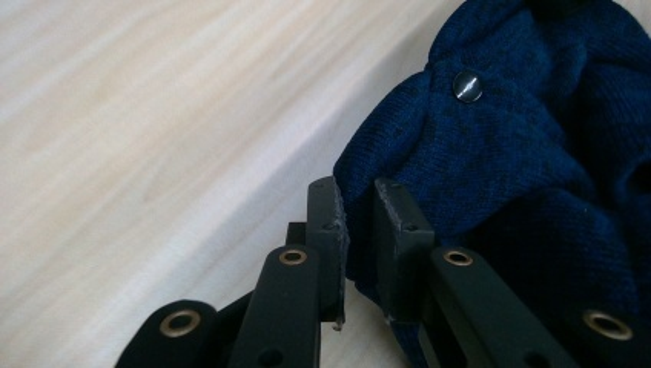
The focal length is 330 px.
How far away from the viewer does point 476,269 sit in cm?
6.7

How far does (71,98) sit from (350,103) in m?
0.162

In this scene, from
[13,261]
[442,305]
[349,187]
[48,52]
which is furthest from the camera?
[48,52]

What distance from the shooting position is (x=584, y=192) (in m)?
0.112

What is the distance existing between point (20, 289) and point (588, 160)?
9.95 inches

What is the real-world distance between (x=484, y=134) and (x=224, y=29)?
0.178 meters

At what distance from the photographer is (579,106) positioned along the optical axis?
0.138m

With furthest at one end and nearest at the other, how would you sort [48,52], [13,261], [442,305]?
[48,52] → [13,261] → [442,305]

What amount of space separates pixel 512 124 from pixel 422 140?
0.113 feet

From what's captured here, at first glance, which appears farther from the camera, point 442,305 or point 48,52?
point 48,52

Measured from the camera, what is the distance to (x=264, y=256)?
0.542 ft

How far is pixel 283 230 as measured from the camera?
0.170 metres

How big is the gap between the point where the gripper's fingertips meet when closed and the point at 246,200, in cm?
8.0

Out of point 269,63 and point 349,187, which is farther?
point 269,63

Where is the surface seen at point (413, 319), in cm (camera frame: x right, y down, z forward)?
(2.1, 3.2, 7.9)

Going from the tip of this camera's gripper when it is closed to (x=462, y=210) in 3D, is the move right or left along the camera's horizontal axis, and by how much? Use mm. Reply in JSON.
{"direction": "right", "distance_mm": 32}

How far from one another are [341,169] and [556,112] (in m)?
0.104

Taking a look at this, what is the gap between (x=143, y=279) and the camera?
159mm

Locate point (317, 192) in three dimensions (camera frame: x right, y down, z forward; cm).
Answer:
(-0.2, 0.2, 9.5)

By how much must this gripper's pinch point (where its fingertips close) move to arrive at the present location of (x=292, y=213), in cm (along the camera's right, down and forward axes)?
(-2.7, 0.8, 6.0)

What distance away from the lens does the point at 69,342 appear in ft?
0.485

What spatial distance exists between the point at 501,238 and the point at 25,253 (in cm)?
21.0

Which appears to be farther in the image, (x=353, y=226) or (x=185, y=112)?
(x=185, y=112)

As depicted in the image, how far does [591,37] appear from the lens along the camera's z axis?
14.1 centimetres

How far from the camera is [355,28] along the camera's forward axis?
0.220 metres

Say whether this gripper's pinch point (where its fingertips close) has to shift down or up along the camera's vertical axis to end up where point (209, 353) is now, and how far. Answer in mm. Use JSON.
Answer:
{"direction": "down", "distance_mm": 21}

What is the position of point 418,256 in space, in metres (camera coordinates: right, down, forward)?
(0.021, 0.016, 0.074)
